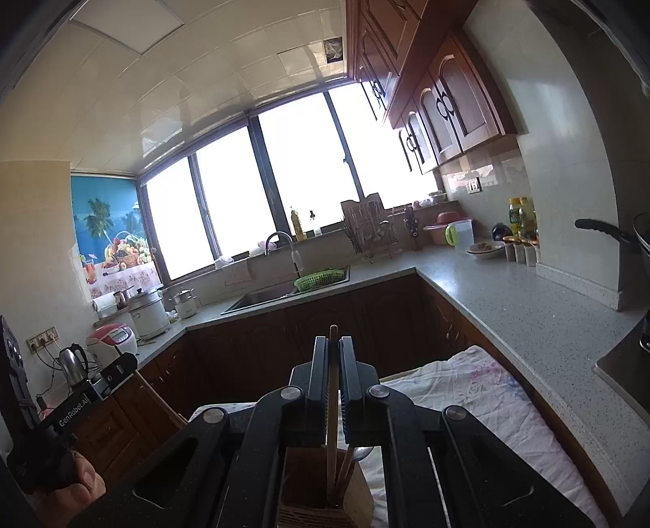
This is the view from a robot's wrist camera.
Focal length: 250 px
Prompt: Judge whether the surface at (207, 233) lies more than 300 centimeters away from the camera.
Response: Nope

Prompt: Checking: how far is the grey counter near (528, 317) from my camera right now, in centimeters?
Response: The camera is 45 centimeters from the grey counter near (528, 317).

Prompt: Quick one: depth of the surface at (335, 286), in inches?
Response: 51 inches, roughly.

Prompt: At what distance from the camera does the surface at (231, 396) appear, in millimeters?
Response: Somewhere near 1475 millimeters.

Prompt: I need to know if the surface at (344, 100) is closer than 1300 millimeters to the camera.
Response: Nope

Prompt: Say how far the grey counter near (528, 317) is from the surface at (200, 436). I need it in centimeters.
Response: approx 64 centimeters

